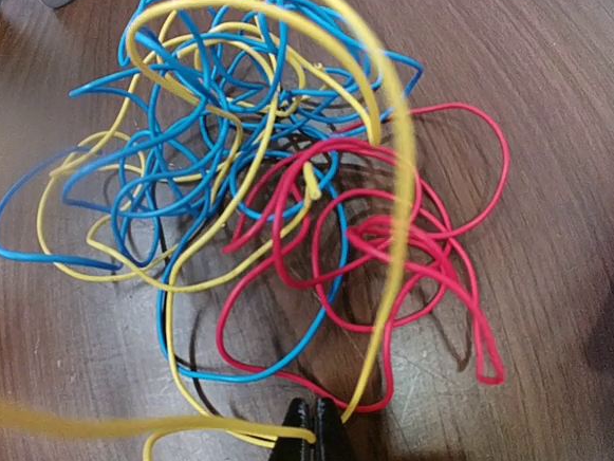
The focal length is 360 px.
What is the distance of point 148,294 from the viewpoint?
4.63 inches

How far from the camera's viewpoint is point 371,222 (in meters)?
0.110

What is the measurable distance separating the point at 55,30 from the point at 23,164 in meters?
0.120

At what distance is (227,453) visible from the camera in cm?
9.8

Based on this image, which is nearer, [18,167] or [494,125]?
[494,125]

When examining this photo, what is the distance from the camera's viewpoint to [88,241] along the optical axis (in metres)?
0.127

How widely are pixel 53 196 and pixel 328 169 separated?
127mm

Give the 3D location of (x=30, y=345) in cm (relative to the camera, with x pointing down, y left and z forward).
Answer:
(5.0, 12.0, 11.8)

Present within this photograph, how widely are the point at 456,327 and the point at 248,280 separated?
66 mm

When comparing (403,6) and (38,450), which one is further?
(403,6)

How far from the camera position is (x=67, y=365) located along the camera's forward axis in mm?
113

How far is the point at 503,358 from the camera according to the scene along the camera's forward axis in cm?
9.6

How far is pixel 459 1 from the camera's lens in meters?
0.142

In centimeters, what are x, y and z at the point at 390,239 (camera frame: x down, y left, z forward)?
(0.3, -2.6, 10.9)

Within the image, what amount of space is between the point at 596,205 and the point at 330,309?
108 mm

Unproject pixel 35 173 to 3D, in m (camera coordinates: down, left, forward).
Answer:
(-0.028, 0.138, 0.145)

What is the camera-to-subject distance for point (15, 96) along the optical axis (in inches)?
6.70

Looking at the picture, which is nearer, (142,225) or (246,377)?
(246,377)

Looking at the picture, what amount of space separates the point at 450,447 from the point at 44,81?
0.271 meters

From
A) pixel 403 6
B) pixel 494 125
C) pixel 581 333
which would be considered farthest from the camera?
pixel 403 6

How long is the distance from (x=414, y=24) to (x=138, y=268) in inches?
5.98

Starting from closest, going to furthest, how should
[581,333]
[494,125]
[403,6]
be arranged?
[581,333]
[494,125]
[403,6]

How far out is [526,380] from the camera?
0.304 ft
